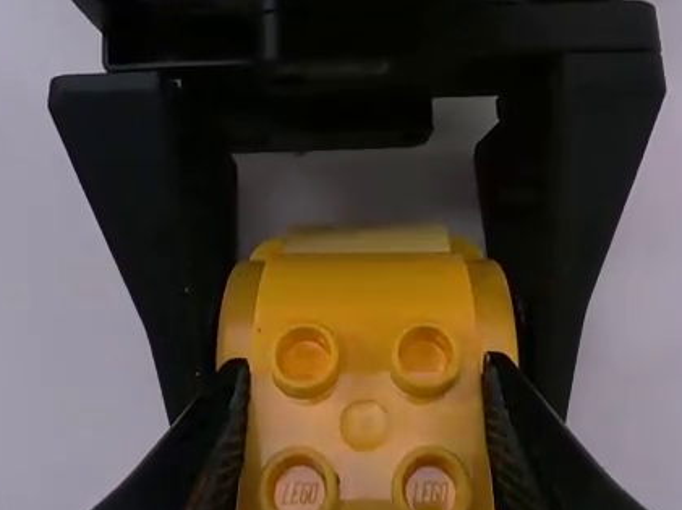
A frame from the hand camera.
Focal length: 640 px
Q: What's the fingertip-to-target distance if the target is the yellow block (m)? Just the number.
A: 0.011
